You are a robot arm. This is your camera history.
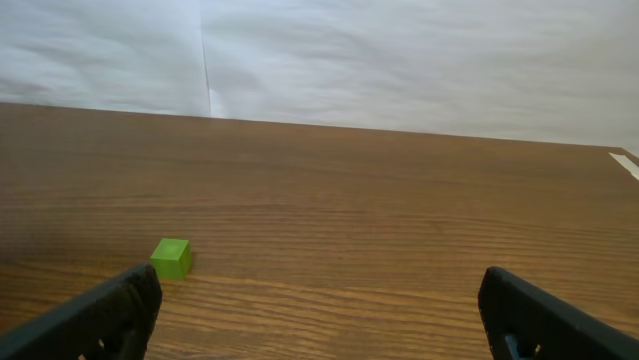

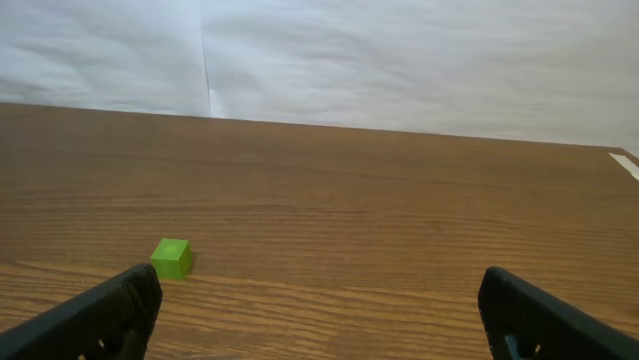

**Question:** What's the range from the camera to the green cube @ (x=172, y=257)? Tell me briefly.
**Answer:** The estimated depth of the green cube @ (x=172, y=257) from the camera is 11.9 inches.

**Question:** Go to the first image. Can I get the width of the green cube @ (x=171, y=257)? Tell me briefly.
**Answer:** A grasp on the green cube @ (x=171, y=257) requires a jaw opening of about 1.4 inches.

